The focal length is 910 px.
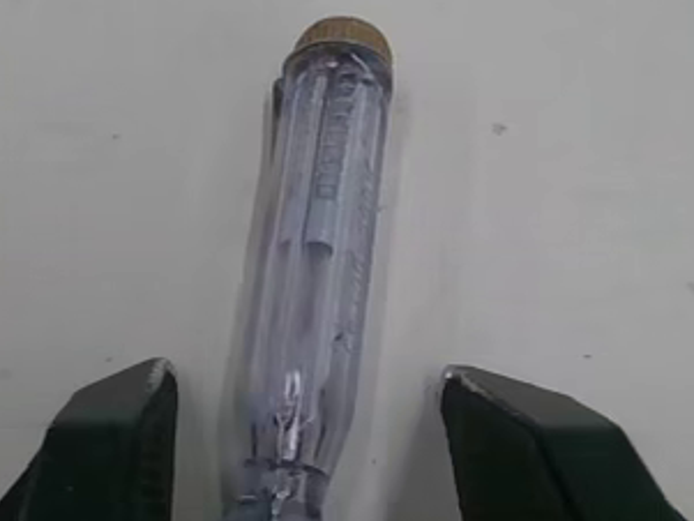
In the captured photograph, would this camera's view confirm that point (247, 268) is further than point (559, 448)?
Yes

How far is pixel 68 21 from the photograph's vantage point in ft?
0.389

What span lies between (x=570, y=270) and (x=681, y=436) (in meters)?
0.023

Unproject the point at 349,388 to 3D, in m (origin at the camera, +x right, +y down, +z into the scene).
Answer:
(0.000, 0.014, 0.099)

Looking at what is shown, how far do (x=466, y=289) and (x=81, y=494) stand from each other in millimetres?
58

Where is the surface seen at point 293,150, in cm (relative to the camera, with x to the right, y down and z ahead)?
(-0.7, -1.3, 10.9)

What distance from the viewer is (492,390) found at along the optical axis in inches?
3.37

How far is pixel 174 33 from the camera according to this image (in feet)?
0.394

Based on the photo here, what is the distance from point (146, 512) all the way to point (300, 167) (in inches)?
1.94

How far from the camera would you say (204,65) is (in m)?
0.118

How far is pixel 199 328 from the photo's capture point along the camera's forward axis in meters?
0.102

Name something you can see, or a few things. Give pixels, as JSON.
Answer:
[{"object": "clear-handled screwdriver", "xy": [314, 227]}]

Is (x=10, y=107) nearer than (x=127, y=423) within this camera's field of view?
No

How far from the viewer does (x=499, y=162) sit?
0.390 ft

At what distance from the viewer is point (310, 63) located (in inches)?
4.49

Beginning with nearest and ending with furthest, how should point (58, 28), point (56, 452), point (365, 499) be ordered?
1. point (56, 452)
2. point (365, 499)
3. point (58, 28)

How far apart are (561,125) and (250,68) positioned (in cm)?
4.1

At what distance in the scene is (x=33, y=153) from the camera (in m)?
0.109
